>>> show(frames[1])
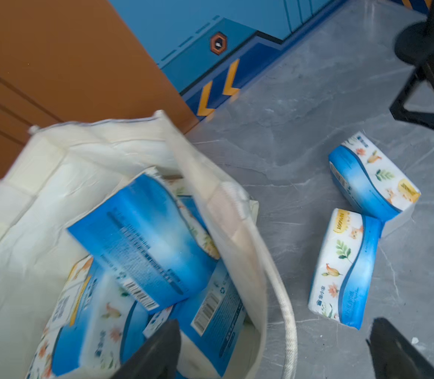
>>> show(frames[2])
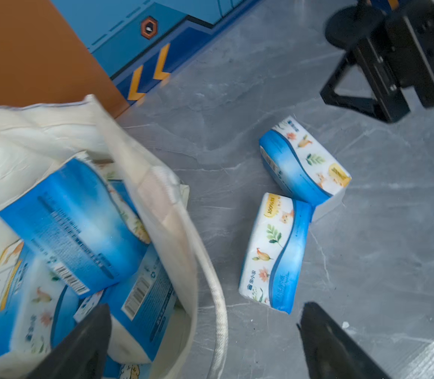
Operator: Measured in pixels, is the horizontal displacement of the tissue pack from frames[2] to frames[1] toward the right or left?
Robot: right
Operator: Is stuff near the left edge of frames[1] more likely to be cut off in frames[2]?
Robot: yes
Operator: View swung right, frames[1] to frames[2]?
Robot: yes
